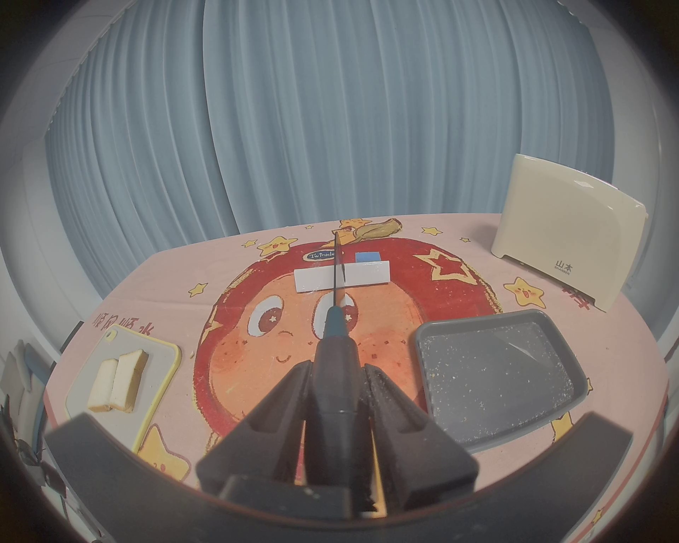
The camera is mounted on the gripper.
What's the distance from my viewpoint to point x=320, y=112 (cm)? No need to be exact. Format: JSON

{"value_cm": 65}

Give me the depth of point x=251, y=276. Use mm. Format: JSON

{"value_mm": 272}

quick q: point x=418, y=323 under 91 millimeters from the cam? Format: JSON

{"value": false}

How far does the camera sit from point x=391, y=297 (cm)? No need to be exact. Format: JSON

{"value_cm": 20}

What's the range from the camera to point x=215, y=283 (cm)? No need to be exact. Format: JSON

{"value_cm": 27}

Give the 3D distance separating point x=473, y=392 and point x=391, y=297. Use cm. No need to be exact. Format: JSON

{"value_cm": 12}

